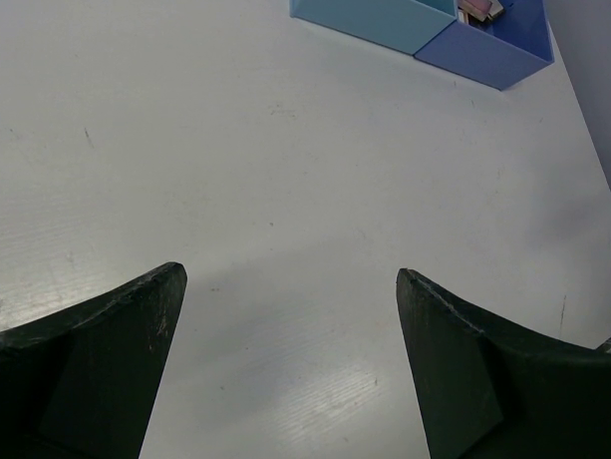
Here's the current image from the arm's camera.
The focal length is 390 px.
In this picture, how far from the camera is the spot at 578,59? Close to 26.1 inches.
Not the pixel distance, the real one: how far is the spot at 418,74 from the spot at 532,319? I'd say 13.3 inches.
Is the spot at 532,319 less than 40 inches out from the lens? yes
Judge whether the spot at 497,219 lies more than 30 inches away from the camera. no
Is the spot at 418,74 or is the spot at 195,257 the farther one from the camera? The spot at 418,74, I'd say.
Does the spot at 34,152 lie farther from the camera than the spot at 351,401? no
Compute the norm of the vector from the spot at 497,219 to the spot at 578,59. Around 15.3 inches, point to point.
